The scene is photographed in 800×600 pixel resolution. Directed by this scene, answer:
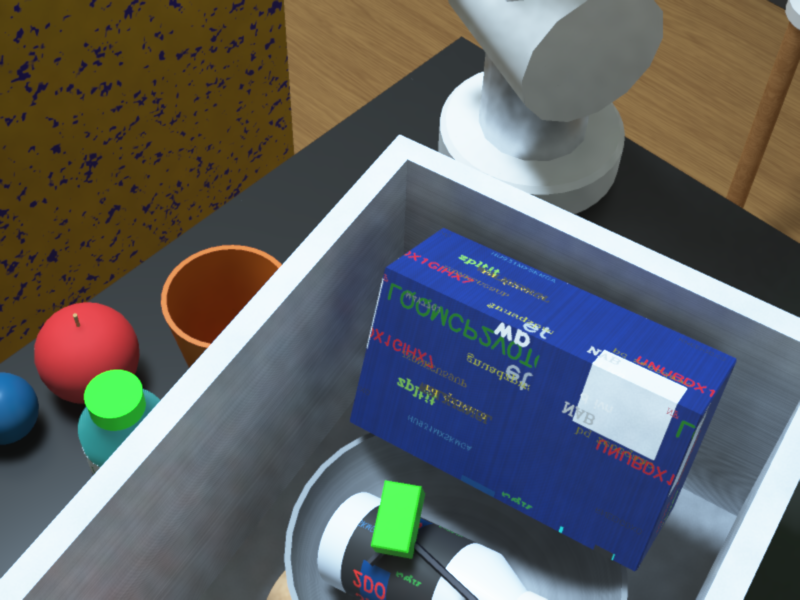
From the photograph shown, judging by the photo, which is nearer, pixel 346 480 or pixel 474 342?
pixel 474 342

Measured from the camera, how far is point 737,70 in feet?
6.620

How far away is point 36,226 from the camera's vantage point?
1043mm

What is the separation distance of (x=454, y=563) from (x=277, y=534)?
0.519 feet

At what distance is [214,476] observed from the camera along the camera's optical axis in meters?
0.590

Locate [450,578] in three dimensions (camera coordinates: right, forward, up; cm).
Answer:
(2.3, 54.0, -12.8)

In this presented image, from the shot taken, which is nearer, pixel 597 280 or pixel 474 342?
pixel 474 342

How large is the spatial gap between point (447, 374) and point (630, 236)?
0.290m

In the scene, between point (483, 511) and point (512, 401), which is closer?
point (512, 401)

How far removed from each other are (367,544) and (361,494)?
35 millimetres

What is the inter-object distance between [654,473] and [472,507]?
137 millimetres

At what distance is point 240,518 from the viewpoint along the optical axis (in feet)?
2.130

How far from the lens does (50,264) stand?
1.086 meters

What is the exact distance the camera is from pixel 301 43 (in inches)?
80.08

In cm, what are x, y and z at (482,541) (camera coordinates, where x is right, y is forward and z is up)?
(4.5, 64.2, -13.2)

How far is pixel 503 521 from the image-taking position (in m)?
0.647

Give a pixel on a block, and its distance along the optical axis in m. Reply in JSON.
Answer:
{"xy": [398, 519], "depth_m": 0.548}

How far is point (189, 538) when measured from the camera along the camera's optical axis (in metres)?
0.598
